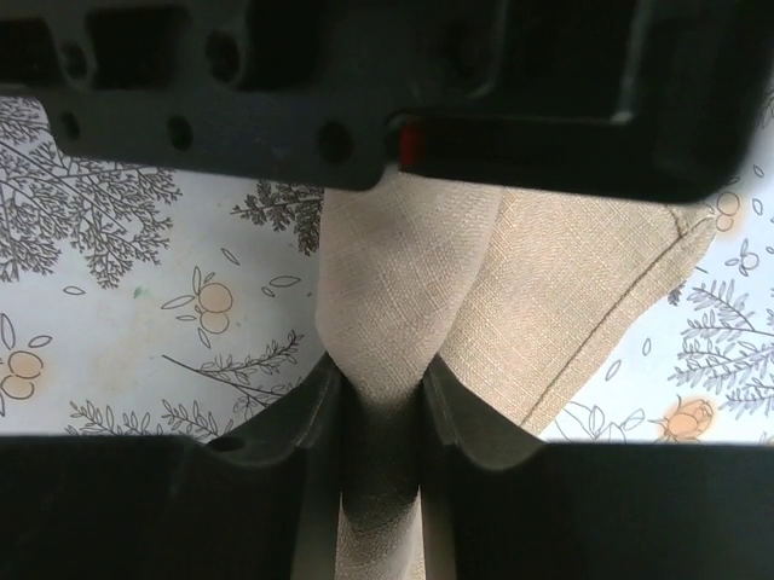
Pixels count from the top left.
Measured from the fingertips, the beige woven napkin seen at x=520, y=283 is 51 millimeters away.
